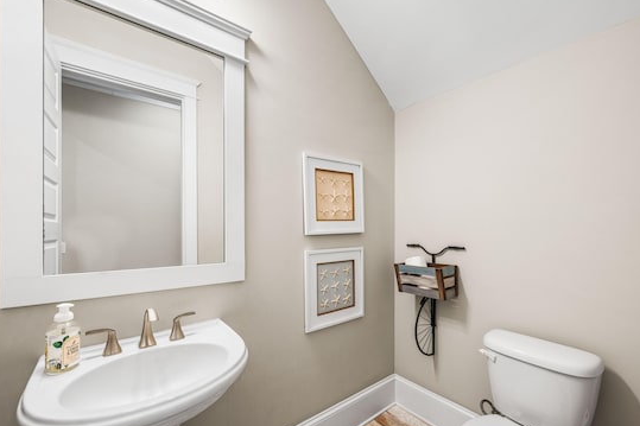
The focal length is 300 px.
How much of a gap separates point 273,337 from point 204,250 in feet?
1.77

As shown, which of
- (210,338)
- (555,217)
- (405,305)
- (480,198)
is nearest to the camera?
(210,338)

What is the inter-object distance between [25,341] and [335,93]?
1.65 m

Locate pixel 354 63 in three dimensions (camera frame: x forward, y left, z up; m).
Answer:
(1.81, -0.21, 0.89)

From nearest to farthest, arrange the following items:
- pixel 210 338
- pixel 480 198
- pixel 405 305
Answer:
pixel 210 338 < pixel 480 198 < pixel 405 305

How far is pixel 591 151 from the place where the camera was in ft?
3.92

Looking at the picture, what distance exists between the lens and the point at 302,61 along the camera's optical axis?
1.58 metres

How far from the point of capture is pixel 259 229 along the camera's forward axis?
1.40 m

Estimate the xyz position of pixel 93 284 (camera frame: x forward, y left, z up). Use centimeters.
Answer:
(101, 76, -24)

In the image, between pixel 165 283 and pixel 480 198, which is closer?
pixel 165 283

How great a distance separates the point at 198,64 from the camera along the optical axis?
4.26ft

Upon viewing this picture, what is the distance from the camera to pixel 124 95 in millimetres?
1146

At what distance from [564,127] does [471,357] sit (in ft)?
3.99

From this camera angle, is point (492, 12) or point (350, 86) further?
point (350, 86)

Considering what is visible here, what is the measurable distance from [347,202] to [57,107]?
4.15ft

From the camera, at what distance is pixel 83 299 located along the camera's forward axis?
993mm

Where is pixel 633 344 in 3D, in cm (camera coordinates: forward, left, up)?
(107, -120, -51)

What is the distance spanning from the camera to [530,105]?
1388 mm

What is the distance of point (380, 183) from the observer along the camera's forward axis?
193 cm

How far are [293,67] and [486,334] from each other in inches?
65.2

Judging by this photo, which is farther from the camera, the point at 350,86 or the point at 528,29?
the point at 350,86

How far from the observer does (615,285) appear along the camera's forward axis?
112 centimetres

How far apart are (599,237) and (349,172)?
1.17m
